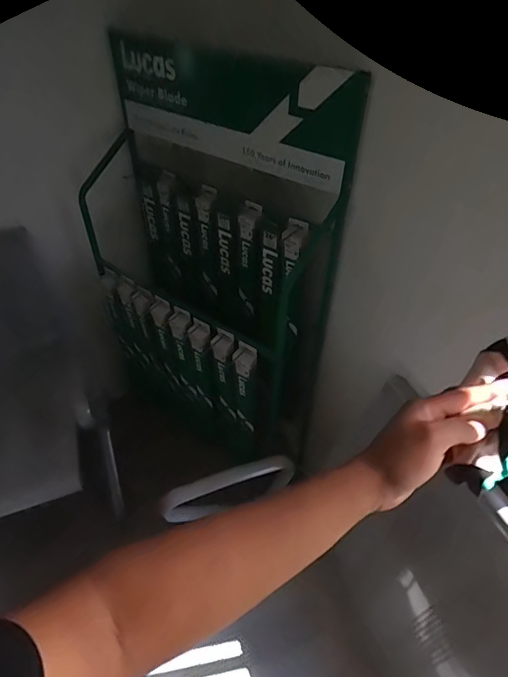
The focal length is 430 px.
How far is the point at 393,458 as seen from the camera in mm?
369

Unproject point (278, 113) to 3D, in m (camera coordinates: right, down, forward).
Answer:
(0.051, -0.462, 0.881)

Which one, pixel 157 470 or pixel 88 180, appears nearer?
pixel 88 180

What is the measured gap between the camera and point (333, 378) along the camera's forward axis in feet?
3.953

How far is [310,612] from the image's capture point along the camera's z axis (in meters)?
0.919

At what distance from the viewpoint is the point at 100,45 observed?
0.965 m

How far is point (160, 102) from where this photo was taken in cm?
104.3

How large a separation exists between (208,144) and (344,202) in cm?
36.7

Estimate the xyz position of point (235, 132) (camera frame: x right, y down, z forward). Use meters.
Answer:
(-0.042, -0.466, 0.971)

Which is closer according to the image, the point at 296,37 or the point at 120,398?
the point at 296,37

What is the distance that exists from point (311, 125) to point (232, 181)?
0.793 ft

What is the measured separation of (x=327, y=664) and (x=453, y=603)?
0.321 metres

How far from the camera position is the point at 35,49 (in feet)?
2.272

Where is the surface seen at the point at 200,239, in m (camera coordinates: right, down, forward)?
(-0.151, -0.277, 1.198)

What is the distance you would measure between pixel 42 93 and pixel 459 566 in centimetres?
107.8

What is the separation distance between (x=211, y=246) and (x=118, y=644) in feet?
3.282

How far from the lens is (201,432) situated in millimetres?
1329

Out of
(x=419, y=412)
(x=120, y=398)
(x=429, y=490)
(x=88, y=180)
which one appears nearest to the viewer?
(x=419, y=412)

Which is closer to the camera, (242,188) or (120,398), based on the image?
(242,188)

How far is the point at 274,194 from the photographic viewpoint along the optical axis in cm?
98.2

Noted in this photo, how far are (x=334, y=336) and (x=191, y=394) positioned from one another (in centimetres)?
47.5

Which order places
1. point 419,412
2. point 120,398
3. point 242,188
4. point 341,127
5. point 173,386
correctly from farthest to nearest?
point 120,398
point 173,386
point 242,188
point 341,127
point 419,412

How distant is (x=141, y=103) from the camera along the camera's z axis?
43.18 inches
